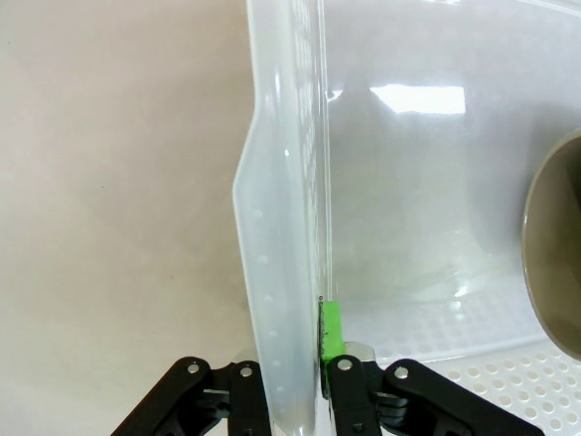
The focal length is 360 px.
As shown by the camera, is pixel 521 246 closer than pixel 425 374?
No

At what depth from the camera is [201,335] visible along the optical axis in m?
0.191

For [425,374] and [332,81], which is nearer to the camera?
[425,374]

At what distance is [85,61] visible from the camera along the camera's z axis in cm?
13.7

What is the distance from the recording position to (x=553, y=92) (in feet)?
0.447

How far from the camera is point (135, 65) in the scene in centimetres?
13.9

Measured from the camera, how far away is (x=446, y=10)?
126mm

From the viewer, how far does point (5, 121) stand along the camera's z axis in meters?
0.144

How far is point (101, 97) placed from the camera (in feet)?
0.470

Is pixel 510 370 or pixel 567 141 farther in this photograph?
pixel 510 370

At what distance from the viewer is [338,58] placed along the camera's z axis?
5.34 inches

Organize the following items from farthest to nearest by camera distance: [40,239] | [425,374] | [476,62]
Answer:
[40,239]
[476,62]
[425,374]

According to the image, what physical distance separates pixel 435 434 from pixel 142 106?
165 mm

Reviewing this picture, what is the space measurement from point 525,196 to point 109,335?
9.74 inches

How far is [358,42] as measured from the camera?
0.435 ft

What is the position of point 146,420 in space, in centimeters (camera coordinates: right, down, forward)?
(-3.8, 5.3, 7.9)

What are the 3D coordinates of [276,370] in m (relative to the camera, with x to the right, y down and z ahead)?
(-0.004, 0.041, 0.090)

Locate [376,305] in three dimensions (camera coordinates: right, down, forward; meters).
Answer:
(0.045, 0.046, 0.181)

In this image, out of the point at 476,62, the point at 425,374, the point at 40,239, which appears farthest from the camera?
the point at 40,239

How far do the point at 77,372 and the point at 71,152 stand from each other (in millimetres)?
161

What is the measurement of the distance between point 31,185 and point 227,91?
0.384ft

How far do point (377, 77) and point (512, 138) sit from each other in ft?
0.238

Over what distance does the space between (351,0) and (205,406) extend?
15.4 centimetres
